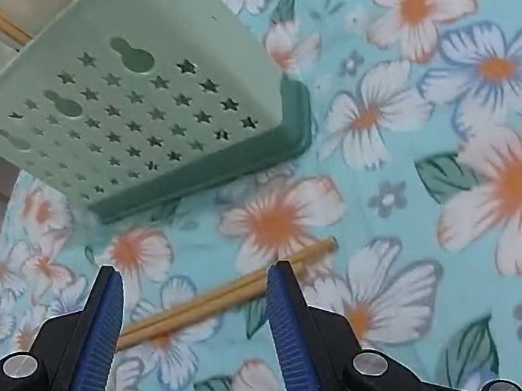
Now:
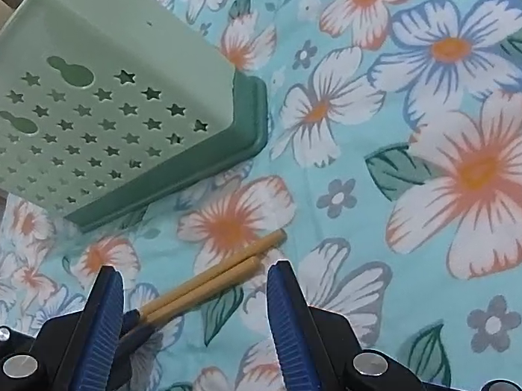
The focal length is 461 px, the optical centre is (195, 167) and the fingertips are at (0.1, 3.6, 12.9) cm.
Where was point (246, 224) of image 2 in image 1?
[293, 220]
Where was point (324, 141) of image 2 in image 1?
[374, 145]
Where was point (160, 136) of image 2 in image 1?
[208, 130]
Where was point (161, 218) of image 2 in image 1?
[200, 211]
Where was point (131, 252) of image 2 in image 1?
[166, 244]
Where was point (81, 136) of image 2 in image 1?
[126, 124]
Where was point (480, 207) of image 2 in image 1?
out of view
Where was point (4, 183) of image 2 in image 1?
[32, 167]
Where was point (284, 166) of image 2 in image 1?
[333, 166]
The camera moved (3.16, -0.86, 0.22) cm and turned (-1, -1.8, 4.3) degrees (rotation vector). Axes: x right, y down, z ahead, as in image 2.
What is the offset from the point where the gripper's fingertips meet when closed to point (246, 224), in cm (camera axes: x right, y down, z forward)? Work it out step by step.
Same point in image 1: (293, 220)
Lens distortion: small
With the camera's turn undone = (293, 220) rotated by (1, 1.8, -4.3) degrees = (311, 204)
Parallax in x = 311 - 246 = 65 px
Pixels from centre = 311 - 195 = 116 px
Depth = (focal length * move right - pixels from centre * move ahead) / parallax = (461 * 3.16 - 116 * 0.22) / 65 = (1456.76 - 25.52) / 65 = 1431.24 / 65 = 22.0 cm
Right of the camera = (x - centre x) * depth / focal length = (246 - 195) * 22.0 / 461 = 2.4 cm
Down from the camera = (y - centre y) * depth / focal length = (224 - 167) * 22.0 / 461 = 2.7 cm
Offset = (right, down, depth) - fingertips = (2.4, 2.7, 22.0) - (0.1, 3.6, 12.9) = (2.3, -0.9, 9.1) cm
Between the fingers? no
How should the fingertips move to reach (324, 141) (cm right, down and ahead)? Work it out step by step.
Same point in image 1: (374, 145)
Lens distortion: too large to triangulate
Estimated depth ≈ 19.8 cm
Right of the camera ≈ 5.7 cm
Down from the camera ≈ -1.2 cm
Offset = (right, down, depth) - fingertips = (5.7, -1.2, 19.8) - (0.1, 3.6, 12.9) = (5.6, -4.8, 6.9) cm
Between the fingers? no
